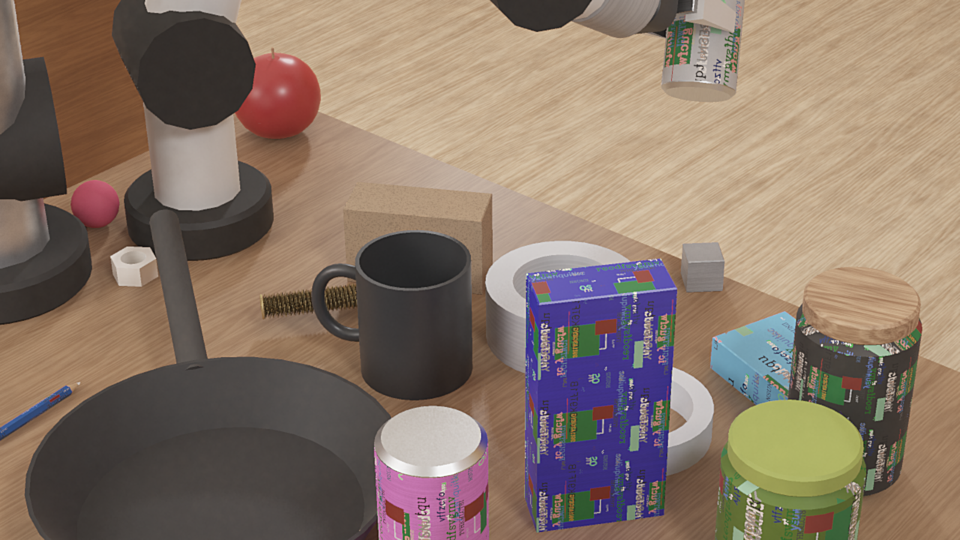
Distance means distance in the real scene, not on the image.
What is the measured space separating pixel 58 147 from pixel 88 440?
24.5cm

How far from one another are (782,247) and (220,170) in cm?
159.2

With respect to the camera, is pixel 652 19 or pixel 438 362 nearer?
pixel 438 362

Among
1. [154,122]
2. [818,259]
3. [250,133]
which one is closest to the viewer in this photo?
[154,122]

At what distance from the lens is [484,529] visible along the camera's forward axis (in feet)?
3.40

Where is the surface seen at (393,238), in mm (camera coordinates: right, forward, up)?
(-63, 1269, 23)

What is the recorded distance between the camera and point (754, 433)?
3.467ft

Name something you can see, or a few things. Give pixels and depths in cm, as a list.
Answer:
- mug (406, 322): 121.8 cm
- ball (95, 203): 143.9 cm

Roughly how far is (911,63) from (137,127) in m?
2.02

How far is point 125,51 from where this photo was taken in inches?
53.62

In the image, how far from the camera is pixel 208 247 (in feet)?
4.62

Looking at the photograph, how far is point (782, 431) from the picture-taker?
105.8cm

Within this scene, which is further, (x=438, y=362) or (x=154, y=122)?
(x=154, y=122)

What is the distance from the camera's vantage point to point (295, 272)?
1.40 meters

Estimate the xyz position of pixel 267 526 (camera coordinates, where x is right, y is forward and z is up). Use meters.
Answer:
(-0.137, 1.129, -0.166)

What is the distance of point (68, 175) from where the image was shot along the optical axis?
69.66 inches

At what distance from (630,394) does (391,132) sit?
7.077ft

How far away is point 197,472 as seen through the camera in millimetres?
1178
